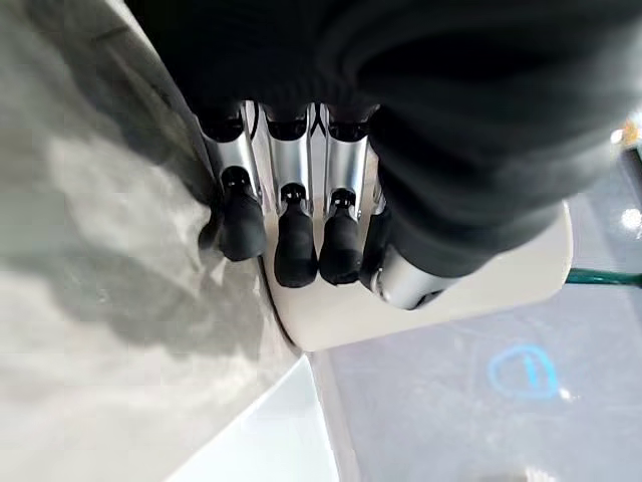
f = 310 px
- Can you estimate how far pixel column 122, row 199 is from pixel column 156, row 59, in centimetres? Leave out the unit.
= 5.5
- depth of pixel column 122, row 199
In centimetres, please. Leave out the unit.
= 7.4
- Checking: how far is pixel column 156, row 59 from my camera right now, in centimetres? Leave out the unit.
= 9.9
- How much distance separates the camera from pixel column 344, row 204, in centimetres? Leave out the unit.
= 13.9
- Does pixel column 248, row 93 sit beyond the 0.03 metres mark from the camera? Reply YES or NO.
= YES
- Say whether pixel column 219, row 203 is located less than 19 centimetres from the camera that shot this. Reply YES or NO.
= YES
